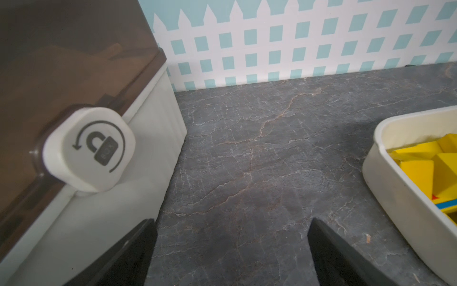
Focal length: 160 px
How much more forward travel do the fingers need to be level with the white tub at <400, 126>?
11.6 cm

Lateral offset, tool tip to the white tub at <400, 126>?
20.6 cm to the right

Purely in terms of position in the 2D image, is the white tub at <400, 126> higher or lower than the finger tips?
higher

